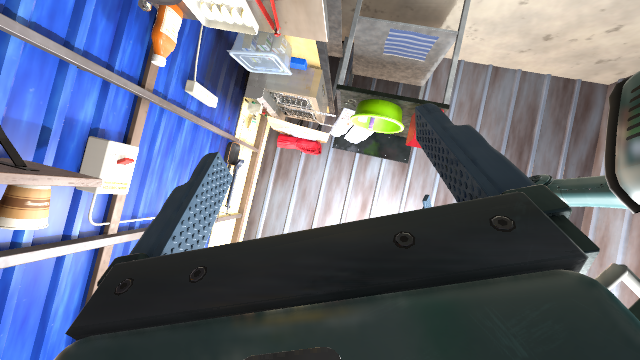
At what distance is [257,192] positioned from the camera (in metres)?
2.444

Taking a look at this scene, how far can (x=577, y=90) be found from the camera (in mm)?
2218

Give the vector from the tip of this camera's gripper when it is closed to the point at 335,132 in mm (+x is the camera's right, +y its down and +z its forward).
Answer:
(120, -342, 1859)

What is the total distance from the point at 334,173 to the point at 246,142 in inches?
32.49

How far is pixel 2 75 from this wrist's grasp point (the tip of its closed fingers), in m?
0.873

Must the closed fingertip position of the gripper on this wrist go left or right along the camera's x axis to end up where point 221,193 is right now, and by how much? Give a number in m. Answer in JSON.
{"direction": "left", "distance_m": 0.052}

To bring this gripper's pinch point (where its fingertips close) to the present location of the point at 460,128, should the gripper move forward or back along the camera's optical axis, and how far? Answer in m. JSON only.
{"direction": "back", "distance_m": 0.041}

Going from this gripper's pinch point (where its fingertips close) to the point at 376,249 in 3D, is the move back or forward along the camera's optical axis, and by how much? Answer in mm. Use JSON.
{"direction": "back", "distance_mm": 93}

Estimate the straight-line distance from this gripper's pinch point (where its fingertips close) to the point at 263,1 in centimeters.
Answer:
80.4

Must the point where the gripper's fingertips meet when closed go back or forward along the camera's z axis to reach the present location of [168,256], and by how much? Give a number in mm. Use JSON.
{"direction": "back", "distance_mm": 79}

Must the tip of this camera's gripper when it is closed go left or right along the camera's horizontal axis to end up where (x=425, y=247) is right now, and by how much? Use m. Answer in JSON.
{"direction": "right", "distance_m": 0.025}

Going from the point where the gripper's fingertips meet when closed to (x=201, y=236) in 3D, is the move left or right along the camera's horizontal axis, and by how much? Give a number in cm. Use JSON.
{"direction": "left", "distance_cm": 5.2}

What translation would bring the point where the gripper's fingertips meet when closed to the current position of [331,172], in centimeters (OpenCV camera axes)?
(10.6, -4.8, 223.8)

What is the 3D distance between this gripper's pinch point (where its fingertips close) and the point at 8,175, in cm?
64.0

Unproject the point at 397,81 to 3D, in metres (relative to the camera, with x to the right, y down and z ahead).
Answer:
(0.683, -0.868, 2.323)

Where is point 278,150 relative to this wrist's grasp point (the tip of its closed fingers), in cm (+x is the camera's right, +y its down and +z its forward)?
(-38.1, -25.2, 228.0)

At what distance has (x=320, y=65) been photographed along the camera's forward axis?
1.516 metres

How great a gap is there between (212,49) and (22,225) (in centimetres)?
111.0

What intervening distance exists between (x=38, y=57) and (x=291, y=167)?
1827 mm

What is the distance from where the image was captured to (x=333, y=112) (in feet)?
7.694
